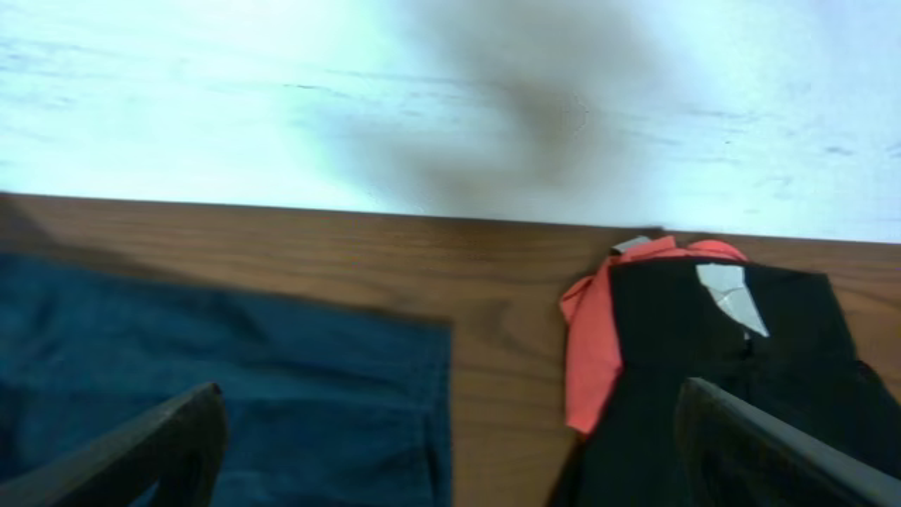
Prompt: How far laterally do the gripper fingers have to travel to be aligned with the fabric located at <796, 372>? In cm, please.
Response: Right by 26.3cm

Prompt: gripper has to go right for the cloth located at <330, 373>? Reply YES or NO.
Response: NO

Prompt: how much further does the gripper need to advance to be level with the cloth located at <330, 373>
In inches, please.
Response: Approx. 7.0in

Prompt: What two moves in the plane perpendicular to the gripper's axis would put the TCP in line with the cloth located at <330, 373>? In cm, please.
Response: Left by 8.1cm, down by 13.6cm

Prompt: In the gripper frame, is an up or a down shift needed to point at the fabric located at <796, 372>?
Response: Down

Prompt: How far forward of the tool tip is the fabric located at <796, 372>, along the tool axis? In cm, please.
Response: Approx. 20.3cm

